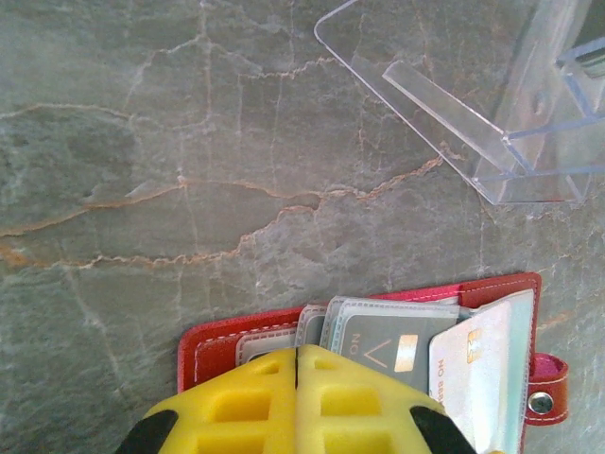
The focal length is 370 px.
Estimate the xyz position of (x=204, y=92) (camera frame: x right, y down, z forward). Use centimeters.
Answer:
(-2.0, -3.0, 8.1)

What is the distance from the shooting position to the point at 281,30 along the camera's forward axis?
0.089 metres

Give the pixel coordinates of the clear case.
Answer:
(492,124)

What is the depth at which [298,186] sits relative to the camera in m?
0.097

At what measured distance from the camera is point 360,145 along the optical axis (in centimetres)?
10.6

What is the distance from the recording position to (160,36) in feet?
0.246

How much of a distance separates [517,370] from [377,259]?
0.085 metres

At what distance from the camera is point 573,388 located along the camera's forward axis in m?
0.212

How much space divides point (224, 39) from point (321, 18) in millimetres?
28

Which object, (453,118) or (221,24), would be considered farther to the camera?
(453,118)

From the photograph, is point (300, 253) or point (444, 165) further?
point (444, 165)

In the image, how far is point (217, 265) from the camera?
8.7cm

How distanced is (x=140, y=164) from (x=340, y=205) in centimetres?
5.3

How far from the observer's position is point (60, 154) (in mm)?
68

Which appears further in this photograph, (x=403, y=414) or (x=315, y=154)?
(x=315, y=154)

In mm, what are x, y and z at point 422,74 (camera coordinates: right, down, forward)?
(39, -48, 116)

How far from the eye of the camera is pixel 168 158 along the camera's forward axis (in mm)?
79

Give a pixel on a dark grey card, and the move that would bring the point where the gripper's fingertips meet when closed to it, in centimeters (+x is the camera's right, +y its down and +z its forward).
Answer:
(388, 343), offset (2.5, -0.1, 1.4)
